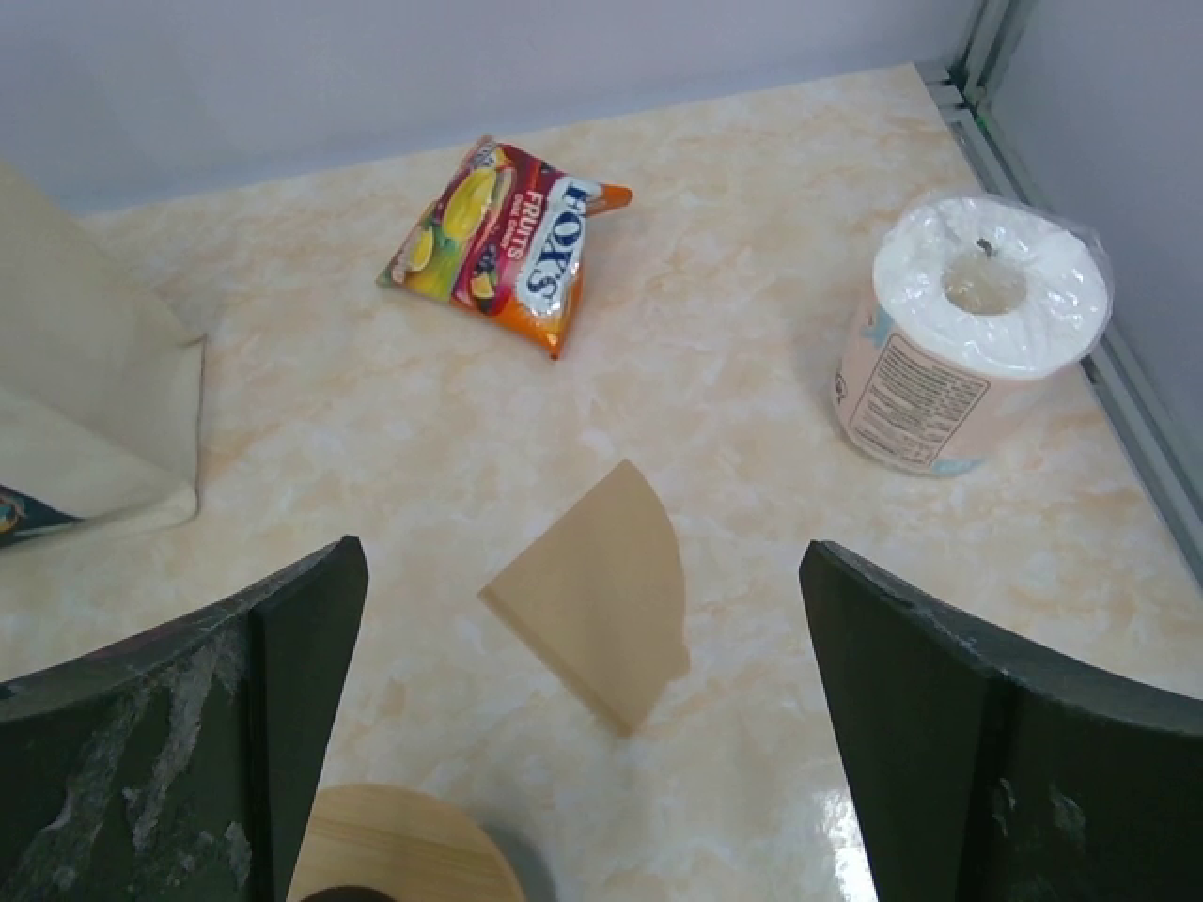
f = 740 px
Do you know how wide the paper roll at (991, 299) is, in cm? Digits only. 8.6
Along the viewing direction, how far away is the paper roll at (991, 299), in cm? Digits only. 34.2
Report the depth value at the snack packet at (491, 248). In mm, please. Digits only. 477
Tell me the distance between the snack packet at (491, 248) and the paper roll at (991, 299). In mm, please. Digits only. 294
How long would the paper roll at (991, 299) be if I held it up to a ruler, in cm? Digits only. 14.4
